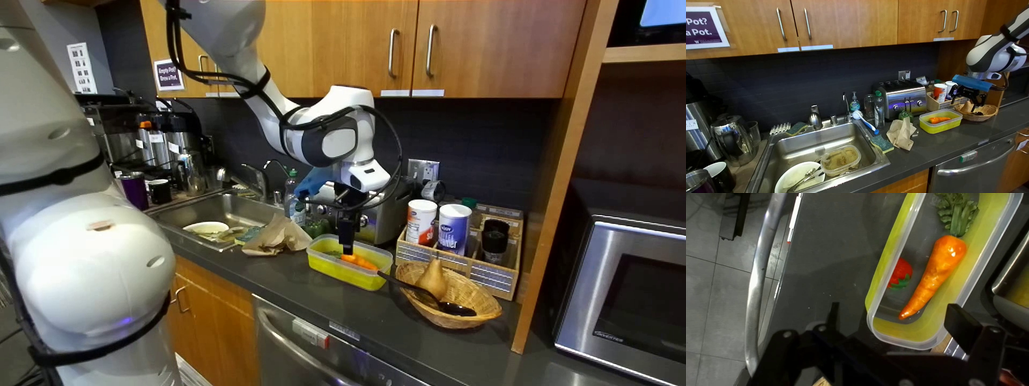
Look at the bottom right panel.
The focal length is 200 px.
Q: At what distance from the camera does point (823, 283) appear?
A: 28.7cm
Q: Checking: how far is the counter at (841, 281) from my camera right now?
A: 29.1cm
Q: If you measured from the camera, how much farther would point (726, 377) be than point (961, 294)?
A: 105.0cm
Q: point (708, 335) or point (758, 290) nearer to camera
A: point (758, 290)
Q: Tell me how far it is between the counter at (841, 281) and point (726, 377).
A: 145.1cm
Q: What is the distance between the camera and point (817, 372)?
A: 33.9cm
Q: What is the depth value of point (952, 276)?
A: 28.1cm
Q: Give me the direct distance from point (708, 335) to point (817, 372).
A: 120.1cm
